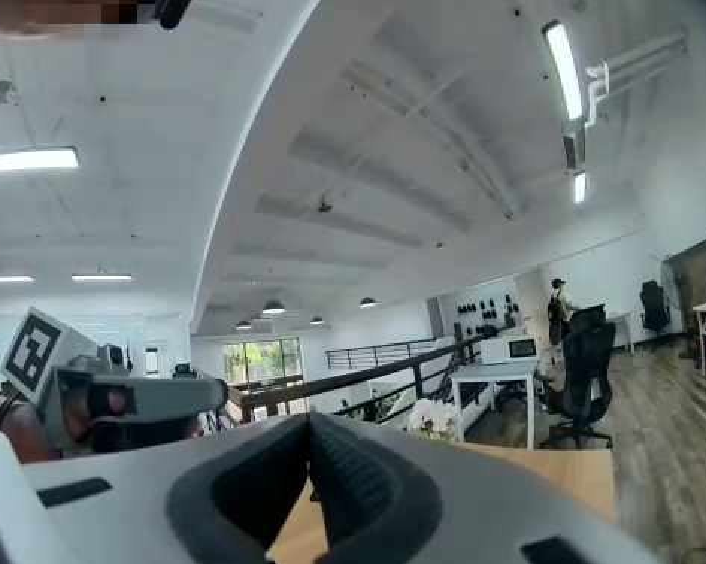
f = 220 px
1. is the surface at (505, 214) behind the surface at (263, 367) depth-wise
no
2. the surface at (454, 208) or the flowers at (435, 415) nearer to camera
the flowers at (435, 415)
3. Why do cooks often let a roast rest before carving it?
Resting lets the juices settle back into the meat so that fewer run out when it's cut.
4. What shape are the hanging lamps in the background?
Like shallow domes
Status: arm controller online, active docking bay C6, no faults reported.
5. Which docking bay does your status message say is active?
The active docking bay is C6.
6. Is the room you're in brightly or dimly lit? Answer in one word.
Brightly
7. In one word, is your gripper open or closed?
Closed
